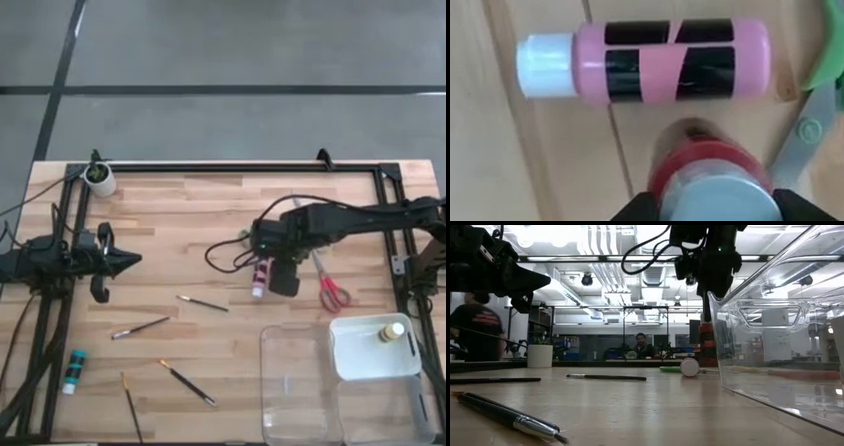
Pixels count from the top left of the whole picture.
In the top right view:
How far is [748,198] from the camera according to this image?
3.66 inches

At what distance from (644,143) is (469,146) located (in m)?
0.08

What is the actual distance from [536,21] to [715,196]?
0.14 metres

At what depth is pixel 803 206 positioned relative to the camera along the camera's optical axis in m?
0.09

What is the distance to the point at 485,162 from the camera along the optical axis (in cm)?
21.7

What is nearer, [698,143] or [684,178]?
[684,178]

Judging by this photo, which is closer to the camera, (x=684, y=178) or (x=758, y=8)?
(x=684, y=178)

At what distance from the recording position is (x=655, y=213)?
0.304 ft

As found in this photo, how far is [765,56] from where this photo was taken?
17.9cm

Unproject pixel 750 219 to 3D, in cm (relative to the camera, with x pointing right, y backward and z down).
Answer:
(2.2, -9.3, 2.3)

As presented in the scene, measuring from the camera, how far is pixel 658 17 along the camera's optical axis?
0.21m

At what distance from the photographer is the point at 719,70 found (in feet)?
0.59

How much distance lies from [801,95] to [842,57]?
2.5cm

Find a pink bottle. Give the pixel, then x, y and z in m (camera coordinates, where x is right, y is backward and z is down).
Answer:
(658, 58), at (0.005, -0.178, -0.020)

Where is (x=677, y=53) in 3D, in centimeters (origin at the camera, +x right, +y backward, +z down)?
(1.2, -17.8, -2.2)

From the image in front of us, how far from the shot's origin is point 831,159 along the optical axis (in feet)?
0.70

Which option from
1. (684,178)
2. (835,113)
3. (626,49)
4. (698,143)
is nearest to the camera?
(684,178)
